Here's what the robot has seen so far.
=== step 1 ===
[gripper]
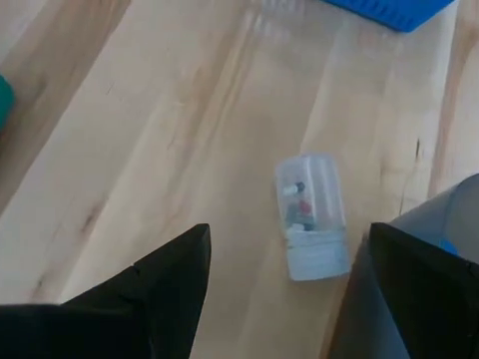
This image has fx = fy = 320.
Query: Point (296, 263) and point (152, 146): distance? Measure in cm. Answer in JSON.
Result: {"result_cm": 10.5}
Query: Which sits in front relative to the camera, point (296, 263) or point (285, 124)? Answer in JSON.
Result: {"result": "point (296, 263)"}
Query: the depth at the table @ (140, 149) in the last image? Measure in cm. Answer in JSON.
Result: {"result_cm": 19.1}
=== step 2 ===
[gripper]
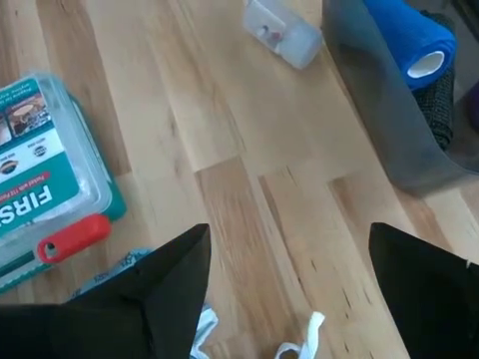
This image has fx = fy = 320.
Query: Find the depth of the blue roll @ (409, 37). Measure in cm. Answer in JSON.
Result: {"result_cm": 18.4}
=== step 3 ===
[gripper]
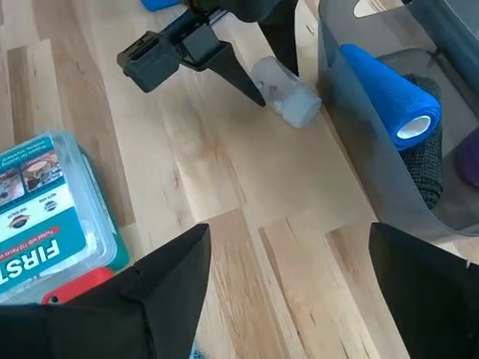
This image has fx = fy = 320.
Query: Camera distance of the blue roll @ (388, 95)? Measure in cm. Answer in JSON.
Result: {"result_cm": 20.7}
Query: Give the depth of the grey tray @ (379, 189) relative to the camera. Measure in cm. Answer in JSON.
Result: {"result_cm": 22.6}
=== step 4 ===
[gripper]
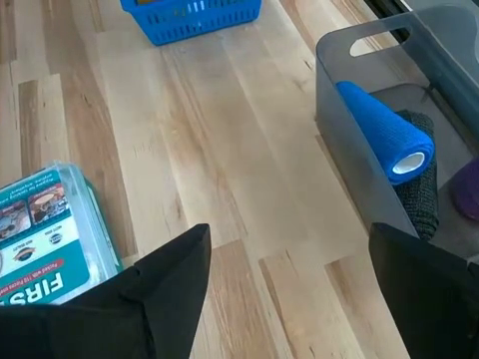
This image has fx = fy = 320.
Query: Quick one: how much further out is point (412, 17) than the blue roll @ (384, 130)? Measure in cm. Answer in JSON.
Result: {"result_cm": 3.7}
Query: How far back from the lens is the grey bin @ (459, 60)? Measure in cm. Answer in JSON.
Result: {"result_cm": 27.1}
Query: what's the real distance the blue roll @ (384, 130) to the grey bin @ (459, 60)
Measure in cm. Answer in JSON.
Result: {"result_cm": 12.9}
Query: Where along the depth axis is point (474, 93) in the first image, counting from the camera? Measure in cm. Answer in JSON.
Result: {"result_cm": 22.9}
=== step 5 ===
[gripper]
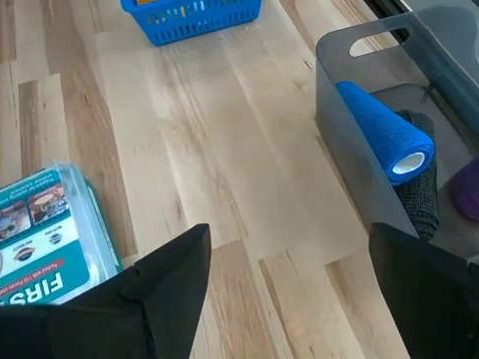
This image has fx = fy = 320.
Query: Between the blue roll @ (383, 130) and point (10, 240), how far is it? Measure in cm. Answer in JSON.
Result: {"result_cm": 26.7}
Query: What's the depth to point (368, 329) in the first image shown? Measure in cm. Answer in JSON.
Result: {"result_cm": 17.3}
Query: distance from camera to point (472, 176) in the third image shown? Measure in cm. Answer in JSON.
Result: {"result_cm": 23.6}
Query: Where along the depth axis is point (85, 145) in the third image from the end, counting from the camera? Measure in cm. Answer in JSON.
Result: {"result_cm": 30.1}
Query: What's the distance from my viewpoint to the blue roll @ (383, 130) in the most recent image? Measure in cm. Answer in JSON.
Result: {"result_cm": 21.8}
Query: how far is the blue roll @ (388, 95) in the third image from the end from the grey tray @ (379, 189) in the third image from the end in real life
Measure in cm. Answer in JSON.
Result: {"result_cm": 6.6}
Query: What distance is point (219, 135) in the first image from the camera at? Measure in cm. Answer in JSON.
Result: {"result_cm": 19.9}
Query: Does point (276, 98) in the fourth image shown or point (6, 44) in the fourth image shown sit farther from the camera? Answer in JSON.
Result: {"result": "point (6, 44) in the fourth image shown"}
